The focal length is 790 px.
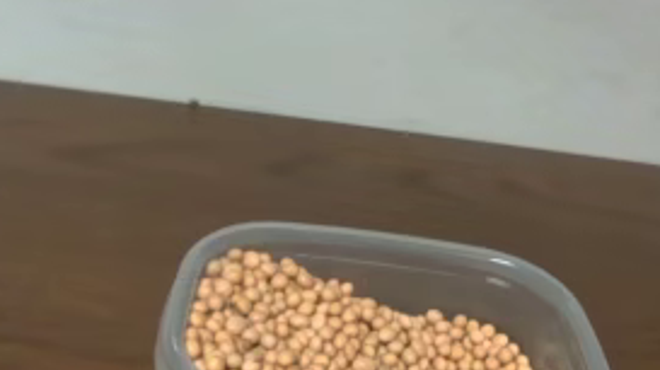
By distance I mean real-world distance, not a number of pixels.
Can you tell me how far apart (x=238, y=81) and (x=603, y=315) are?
0.32m

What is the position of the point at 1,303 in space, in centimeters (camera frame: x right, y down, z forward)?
(-15.7, 5.7, 36.8)

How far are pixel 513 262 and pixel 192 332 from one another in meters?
0.14

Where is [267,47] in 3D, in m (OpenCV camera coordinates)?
(-0.047, -0.101, 0.594)

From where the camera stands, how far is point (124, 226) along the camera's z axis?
442mm

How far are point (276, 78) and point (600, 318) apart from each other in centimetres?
30.0

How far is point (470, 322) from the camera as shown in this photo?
0.32 metres

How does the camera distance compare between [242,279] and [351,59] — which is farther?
[351,59]

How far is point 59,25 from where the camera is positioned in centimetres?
58.1

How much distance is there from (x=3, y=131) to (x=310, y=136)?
21.3 centimetres

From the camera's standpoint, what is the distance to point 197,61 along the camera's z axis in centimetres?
59.7

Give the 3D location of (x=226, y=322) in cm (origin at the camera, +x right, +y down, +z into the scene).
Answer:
(-3.6, 4.8, 27.2)

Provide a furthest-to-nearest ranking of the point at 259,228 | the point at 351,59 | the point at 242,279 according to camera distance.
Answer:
1. the point at 351,59
2. the point at 259,228
3. the point at 242,279

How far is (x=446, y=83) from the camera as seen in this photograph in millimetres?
610

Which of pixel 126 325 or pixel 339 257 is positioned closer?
pixel 339 257

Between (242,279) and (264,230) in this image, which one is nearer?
(242,279)

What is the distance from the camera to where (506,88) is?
0.61 m

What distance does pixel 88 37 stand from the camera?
0.59 meters

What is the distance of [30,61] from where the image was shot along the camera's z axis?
59.3 cm

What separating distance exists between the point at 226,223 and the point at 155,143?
0.360ft

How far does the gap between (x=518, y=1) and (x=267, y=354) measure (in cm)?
40.3

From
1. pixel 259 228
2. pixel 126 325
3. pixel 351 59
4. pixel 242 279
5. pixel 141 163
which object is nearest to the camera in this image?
pixel 242 279

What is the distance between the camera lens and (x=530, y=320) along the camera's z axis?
12.54 inches
